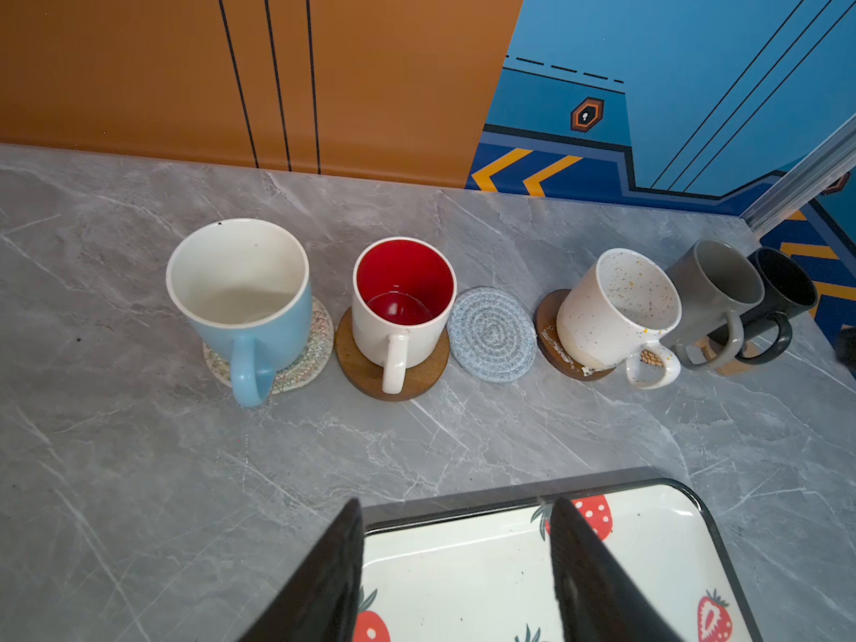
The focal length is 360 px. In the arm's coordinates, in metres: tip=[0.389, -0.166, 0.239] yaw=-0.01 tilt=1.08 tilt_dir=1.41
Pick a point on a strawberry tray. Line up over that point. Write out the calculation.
Strawberry tray: at (456, 571)
Where the gripper would land: (375, 557)
Error right in the picture ≈ 0.061 m
Error up in the picture ≈ -0.009 m
Picture right, in the arm's axes = (cos(yaw), sin(yaw)) = (cos(-0.01), sin(-0.01)) = (1.000, -0.010)
Picture up, in the arm's axes = (-sin(yaw), cos(yaw)) = (0.010, 1.000)
Move = error right × picture right + error up × picture up = 0.061 × (1.000, -0.010) + (-0.009) × (0.010, 1.000) = (0.061, -0.010) m
New position = tip + move = (0.389, -0.166) + (0.061, -0.010) = (0.450, -0.176) m
Distance to move = √(0.061² + (-0.010)²) = 0.062 m
Already lined up (within 0.02 m)? 0.062 ≥ 0.02, so no
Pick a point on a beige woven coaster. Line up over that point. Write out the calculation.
Beige woven coaster: at (302, 371)
Where the gripper would land: (375, 557)
Error right in the picture ≈ -0.080 m
Error up in the picture ≈ 0.130 m
Picture right, in the arm's axes = (cos(yaw), sin(yaw)) = (cos(-0.01), sin(-0.01)) = (1.000, -0.010)
Picture up, in the arm's axes = (-sin(yaw), cos(yaw)) = (0.010, 1.000)
Move = error right × picture right + error up × picture up = -0.080 × (1.000, -0.010) + 0.130 × (0.010, 1.000) = (-0.079, 0.131) m
New position = tip + move = (0.389, -0.166) + (-0.079, 0.131) = (0.310, -0.035) m
Distance to move = √((-0.079)² + 0.131²) = 0.153 m
Already lined up (within 0.02 m)? 0.153 ≥ 0.02, so no
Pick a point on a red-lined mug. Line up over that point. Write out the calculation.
Red-lined mug: at (405, 282)
Where the gripper would land: (375, 557)
Error right in the picture ≈ -0.001 m
Error up in the picture ≈ 0.209 m
Picture right, in the arm's axes = (cos(yaw), sin(yaw)) = (cos(-0.01), sin(-0.01)) = (1.000, -0.010)
Picture up, in the arm's axes = (-sin(yaw), cos(yaw)) = (0.010, 1.000)
Move = error right × picture right + error up × picture up = -0.001 × (1.000, -0.010) + 0.209 × (0.010, 1.000) = (0.001, 0.209) m
New position = tip + move = (0.389, -0.166) + (0.001, 0.209) = (0.390, 0.043) m
Distance to move = √(0.001² + 0.209²) = 0.209 m
Already lined up (within 0.02 m)? 0.209 ≥ 0.02, so no
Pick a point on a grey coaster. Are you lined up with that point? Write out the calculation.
Grey coaster: at (491, 328)
Where the gripper would land: (375, 557)
Error right in the picture ≈ 0.100 m
Error up in the picture ≈ 0.197 m
Picture right, in the arm's axes = (cos(yaw), sin(yaw)) = (cos(-0.01), sin(-0.01)) = (1.000, -0.010)
Picture up, in the arm's axes = (-sin(yaw), cos(yaw)) = (0.010, 1.000)
Move = error right × picture right + error up × picture up = 0.100 × (1.000, -0.010) + 0.197 × (0.010, 1.000) = (0.102, 0.196) m
New position = tip + move = (0.389, -0.166) + (0.102, 0.196) = (0.491, 0.030) m
Distance to move = √(0.102² + 0.196²) = 0.221 m
Lined up (within 0.02 m)? 0.221 ≥ 0.02, so no
